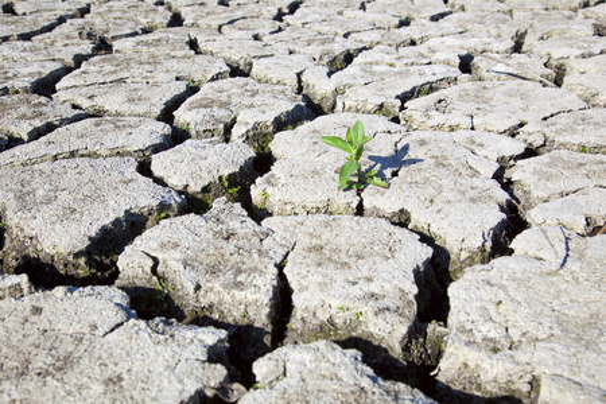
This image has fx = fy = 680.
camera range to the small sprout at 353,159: 775 mm
